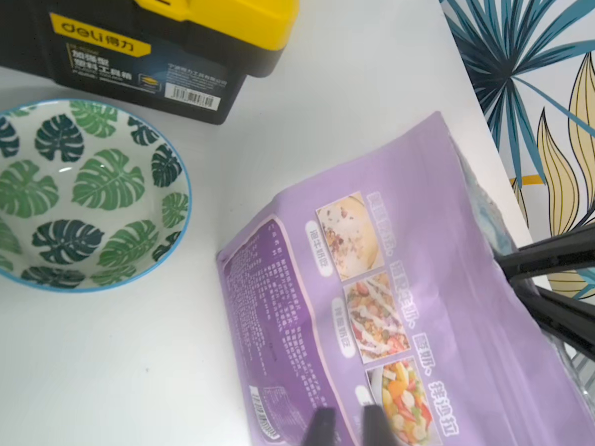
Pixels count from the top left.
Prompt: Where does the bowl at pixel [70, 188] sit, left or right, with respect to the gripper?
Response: Left.

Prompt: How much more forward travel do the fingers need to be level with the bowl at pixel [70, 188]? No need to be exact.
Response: 17 cm.

